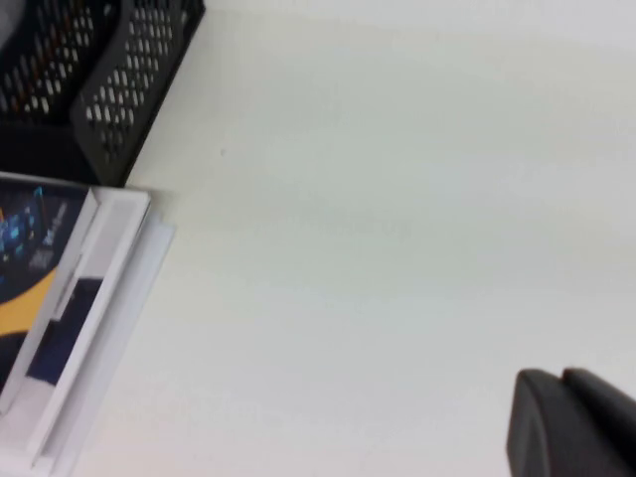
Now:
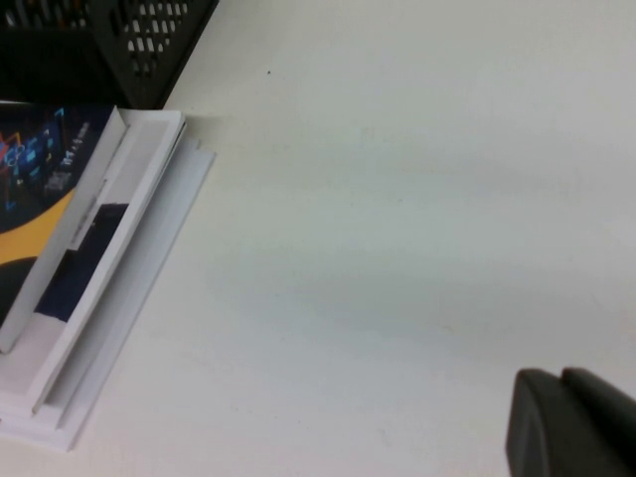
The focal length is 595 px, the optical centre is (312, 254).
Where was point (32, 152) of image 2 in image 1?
[15, 229]
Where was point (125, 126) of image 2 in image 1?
[97, 204]
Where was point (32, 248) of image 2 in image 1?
[22, 322]
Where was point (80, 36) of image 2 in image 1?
[62, 134]
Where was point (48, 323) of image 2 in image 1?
[38, 386]
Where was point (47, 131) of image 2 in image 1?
[28, 209]
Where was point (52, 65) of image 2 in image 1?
[32, 150]
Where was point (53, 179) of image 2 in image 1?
[36, 256]
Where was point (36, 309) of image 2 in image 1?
[26, 374]
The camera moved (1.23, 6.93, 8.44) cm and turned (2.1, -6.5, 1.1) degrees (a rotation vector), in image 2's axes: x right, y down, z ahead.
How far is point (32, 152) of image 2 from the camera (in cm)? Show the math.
Match in image 1: (15, 229)
Lens distortion: small
Corrected for the turn = (15, 229) rotated by (-2.1, 6.5, -1.1) degrees = (95, 256)
Parallax in y = 256 - 152 = 104 px
Pixels from centre = 256 - 254 = 2 px
Depth = (focal length * move down - pixels from centre * move ahead) / parallax = (595 * 6.93 - 2 * 8.44) / 104 = (4123.35 - 16.88) / 104 = 4106.47 / 104 = 39.5 cm
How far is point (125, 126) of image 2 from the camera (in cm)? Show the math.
Match in image 1: (97, 204)
Lens distortion: small
Corrected for the turn = (97, 204) rotated by (-2.1, 6.5, -1.1) degrees = (170, 231)
Parallax in y = 231 - 126 = 105 px
Pixels from centre = 231 - 254 = -23 px
Depth = (focal length * move down - pixels from centre * move ahead) / parallax = (595 * 6.93 - (-23) * 8.44) / 105 = (4123.35 - (-194.12)) / 105 = 4317.47 / 105 = 41.1 cm
